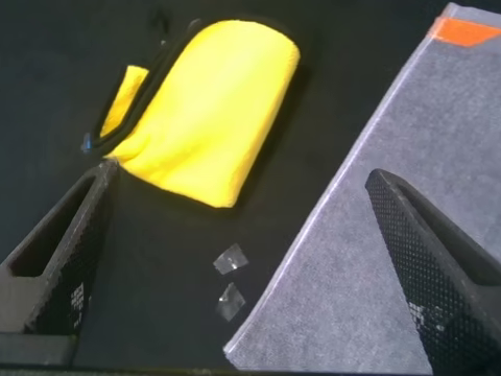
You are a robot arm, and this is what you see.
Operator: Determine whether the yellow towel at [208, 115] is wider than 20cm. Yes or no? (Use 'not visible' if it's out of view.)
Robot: No.
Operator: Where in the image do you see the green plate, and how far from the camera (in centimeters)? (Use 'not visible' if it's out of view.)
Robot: not visible
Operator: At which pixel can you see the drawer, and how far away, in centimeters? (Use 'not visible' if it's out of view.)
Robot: not visible
